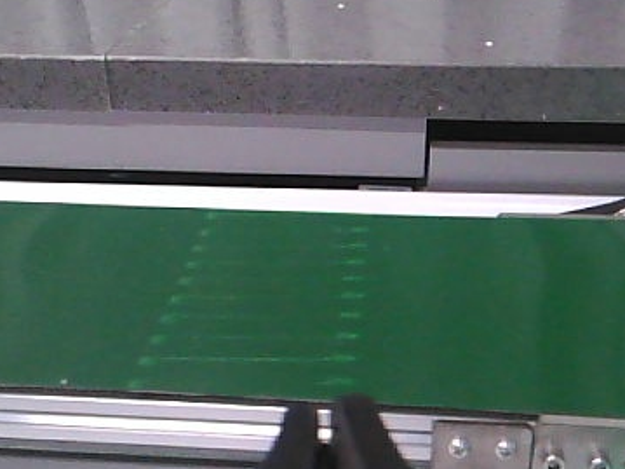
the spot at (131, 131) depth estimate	618 mm
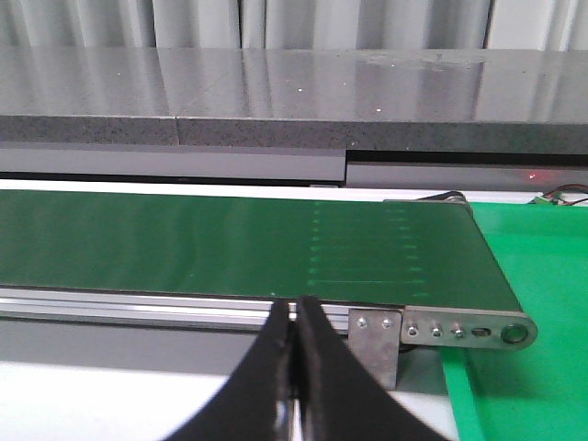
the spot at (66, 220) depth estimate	400 mm
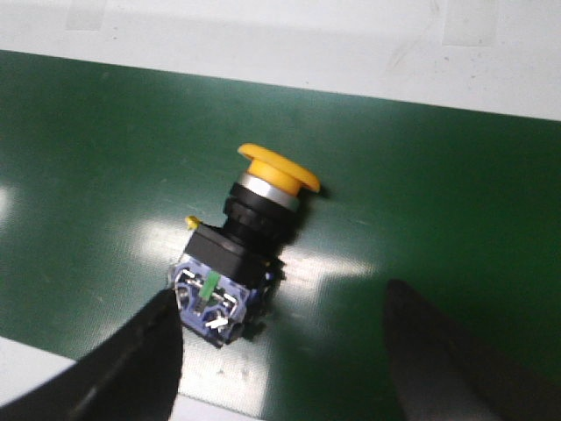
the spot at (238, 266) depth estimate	159 mm
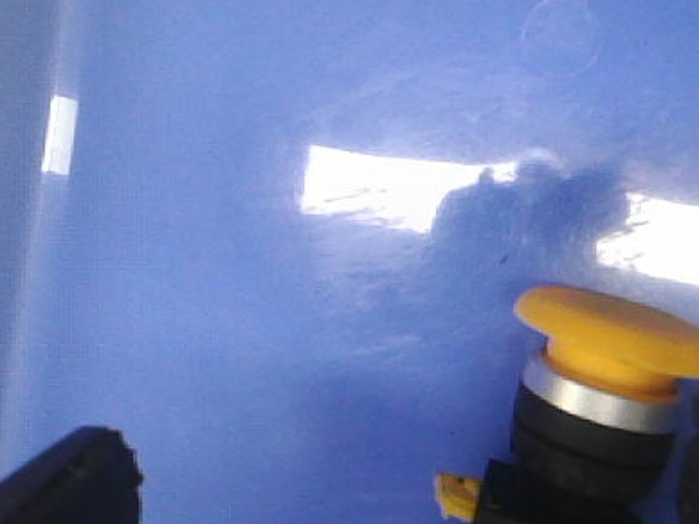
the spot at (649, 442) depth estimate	151 mm
